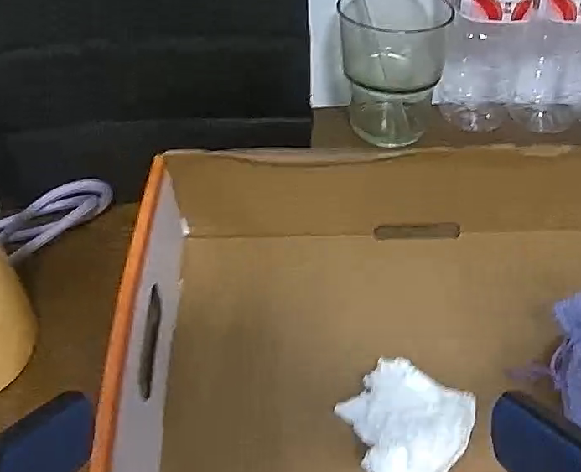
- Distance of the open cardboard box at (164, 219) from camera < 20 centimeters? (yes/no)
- no
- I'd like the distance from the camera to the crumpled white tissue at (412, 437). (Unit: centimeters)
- approximately 28.5 centimeters
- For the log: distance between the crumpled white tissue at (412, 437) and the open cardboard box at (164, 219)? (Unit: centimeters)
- approximately 18.5 centimeters
